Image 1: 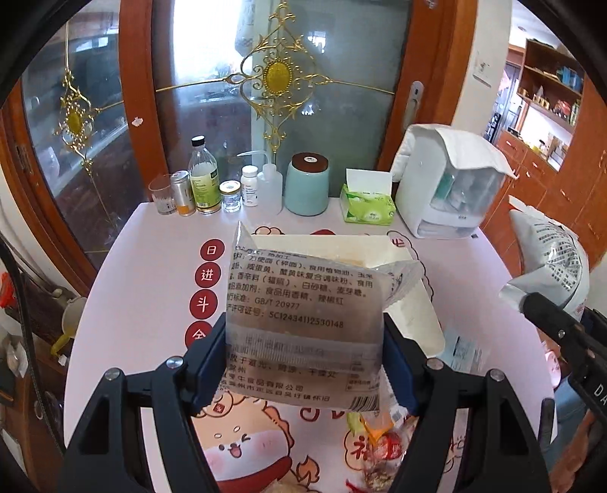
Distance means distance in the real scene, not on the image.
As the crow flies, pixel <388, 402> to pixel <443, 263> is 401 mm.
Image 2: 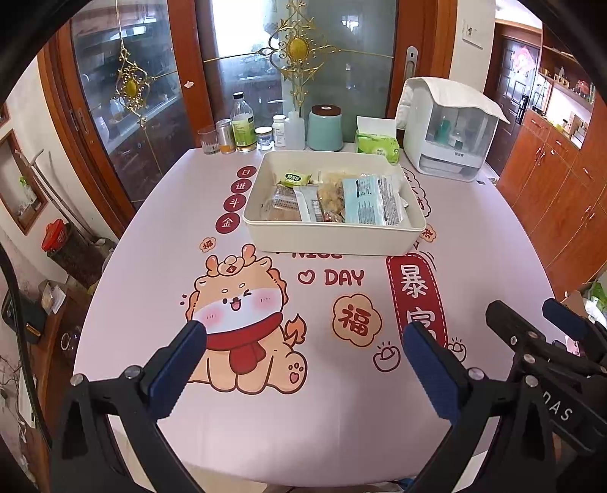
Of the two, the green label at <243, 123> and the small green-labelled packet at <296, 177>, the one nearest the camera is the small green-labelled packet.
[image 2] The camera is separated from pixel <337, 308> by 367 mm.
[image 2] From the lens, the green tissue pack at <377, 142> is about 603 mm away.
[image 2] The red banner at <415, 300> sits 369 mm from the camera.
